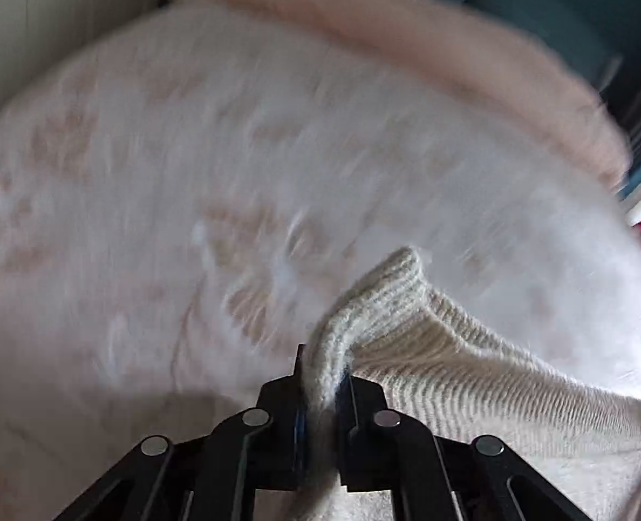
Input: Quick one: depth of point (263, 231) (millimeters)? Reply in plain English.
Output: Depth: 270 mm.
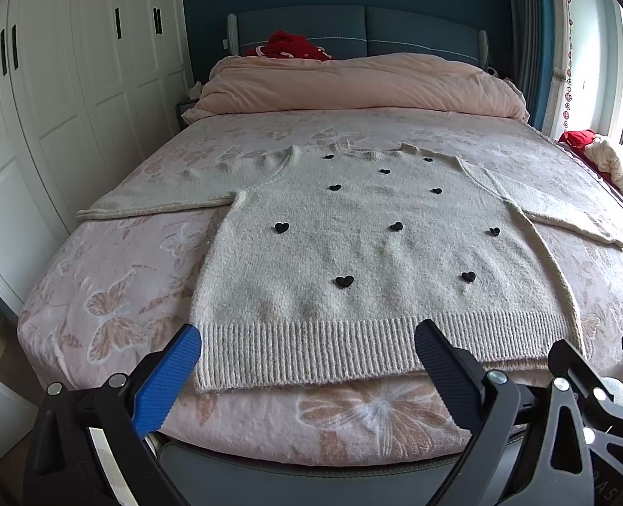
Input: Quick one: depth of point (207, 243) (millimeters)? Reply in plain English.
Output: Depth: 347 mm.
